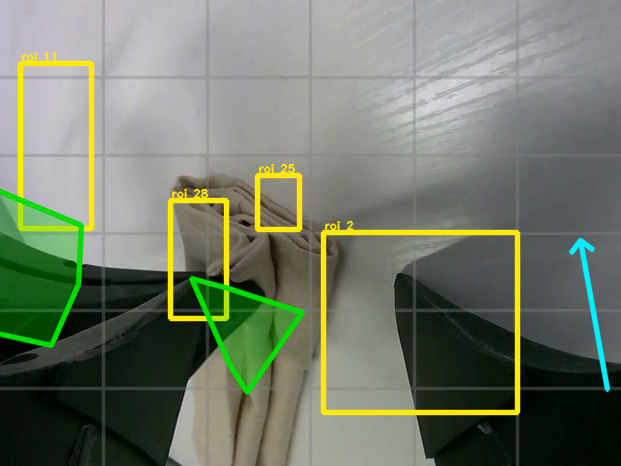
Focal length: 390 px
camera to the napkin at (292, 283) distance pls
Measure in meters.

0.171 metres

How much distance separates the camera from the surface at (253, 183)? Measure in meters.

0.184 metres

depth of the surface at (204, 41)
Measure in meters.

0.168 metres

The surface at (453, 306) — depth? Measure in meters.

0.108 metres

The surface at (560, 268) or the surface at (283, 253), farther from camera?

The surface at (283, 253)

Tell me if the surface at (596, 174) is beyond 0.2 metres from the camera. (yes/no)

No

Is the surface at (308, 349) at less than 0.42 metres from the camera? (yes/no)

Yes

